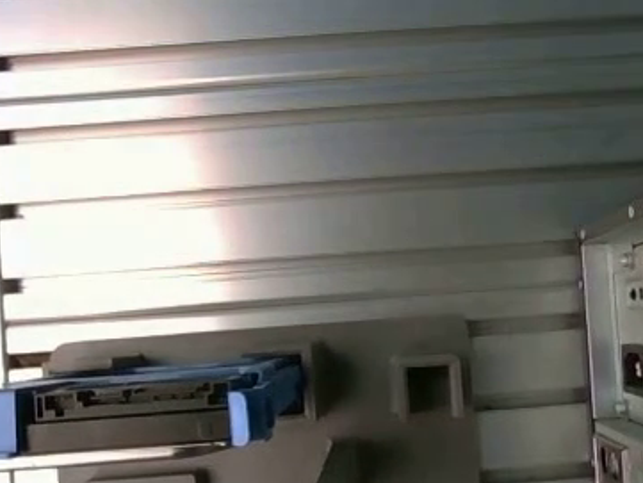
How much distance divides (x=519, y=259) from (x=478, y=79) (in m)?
0.098

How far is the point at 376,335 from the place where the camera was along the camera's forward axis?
0.363 m

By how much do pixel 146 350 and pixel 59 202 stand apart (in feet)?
0.304

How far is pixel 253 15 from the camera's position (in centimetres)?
39.3

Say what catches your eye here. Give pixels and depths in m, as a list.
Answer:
- disk (125,407): 0.221 m

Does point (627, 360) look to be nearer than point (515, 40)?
Yes

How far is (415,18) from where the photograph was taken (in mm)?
384

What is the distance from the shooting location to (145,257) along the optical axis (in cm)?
38.4

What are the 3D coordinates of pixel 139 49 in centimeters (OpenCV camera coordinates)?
(-9.5, -10.1, 39.7)

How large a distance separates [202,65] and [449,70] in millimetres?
132

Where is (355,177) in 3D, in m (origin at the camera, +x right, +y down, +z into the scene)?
(0.019, -0.033, 0.378)

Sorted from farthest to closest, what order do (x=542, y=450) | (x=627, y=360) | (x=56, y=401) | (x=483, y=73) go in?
(x=483, y=73), (x=542, y=450), (x=627, y=360), (x=56, y=401)

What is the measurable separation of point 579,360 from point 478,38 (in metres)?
0.180

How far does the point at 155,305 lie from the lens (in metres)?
0.381

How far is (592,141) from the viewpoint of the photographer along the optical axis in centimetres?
36.8

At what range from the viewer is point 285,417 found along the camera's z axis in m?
0.321

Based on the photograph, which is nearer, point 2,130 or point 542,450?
point 542,450

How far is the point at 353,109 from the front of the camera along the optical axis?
0.382 m
